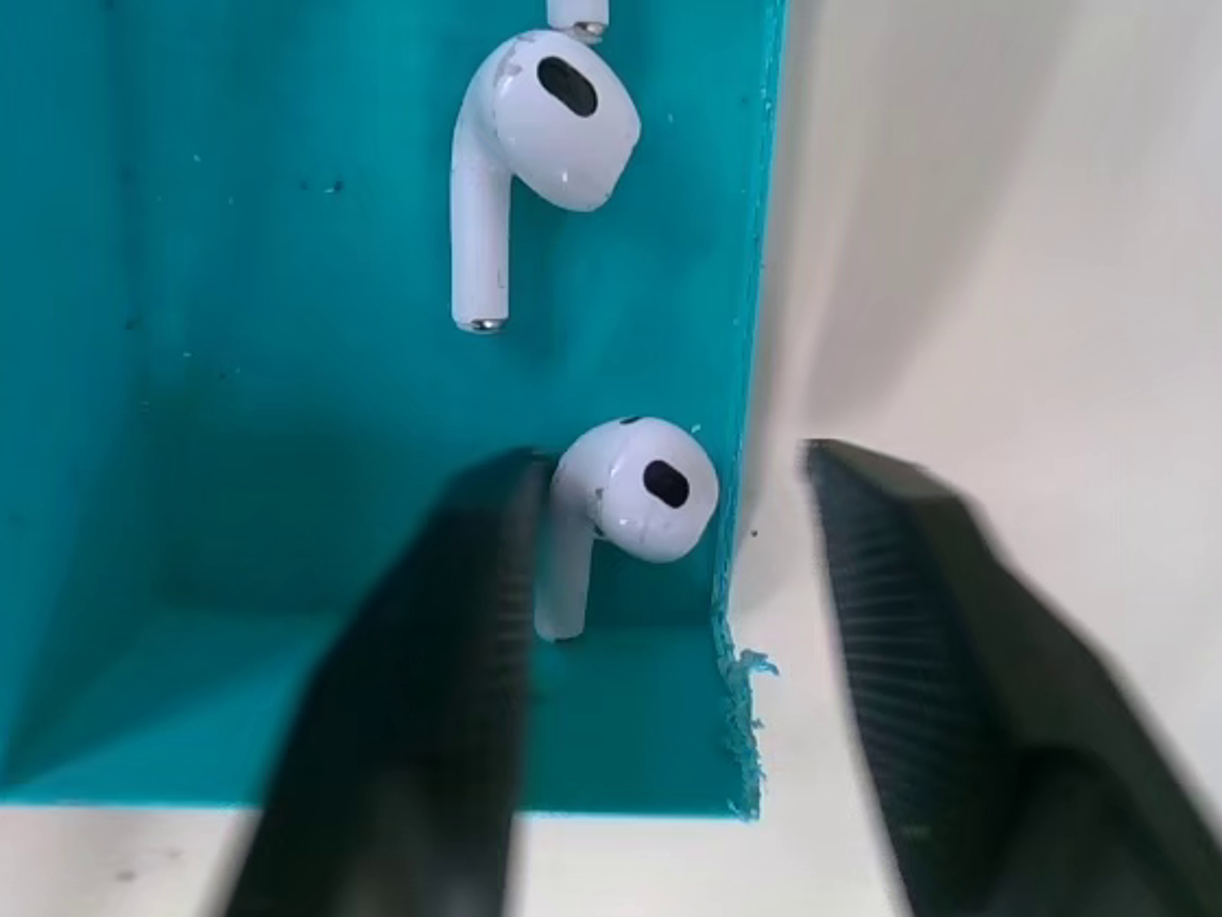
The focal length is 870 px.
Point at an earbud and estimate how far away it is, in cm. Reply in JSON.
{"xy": [546, 116], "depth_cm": 8.7}
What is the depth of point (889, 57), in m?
0.102
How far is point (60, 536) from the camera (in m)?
0.096
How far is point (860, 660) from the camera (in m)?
0.084
